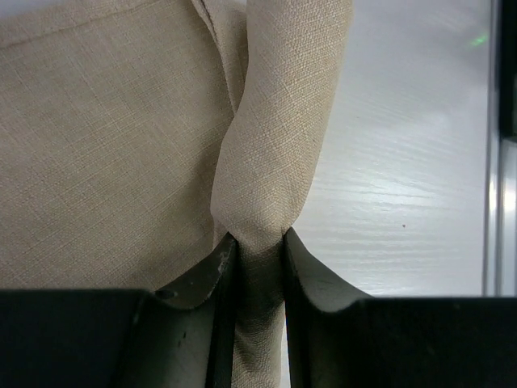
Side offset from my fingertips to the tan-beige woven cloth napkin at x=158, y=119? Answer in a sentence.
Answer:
It comes to 5 centimeters to the left.
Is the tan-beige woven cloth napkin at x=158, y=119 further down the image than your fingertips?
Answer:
No.
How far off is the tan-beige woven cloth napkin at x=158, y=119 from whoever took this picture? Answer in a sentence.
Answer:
The camera is 14 centimeters from the tan-beige woven cloth napkin at x=158, y=119.
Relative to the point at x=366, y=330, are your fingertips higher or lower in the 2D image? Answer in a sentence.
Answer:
The fingertips are higher in the 2D image.
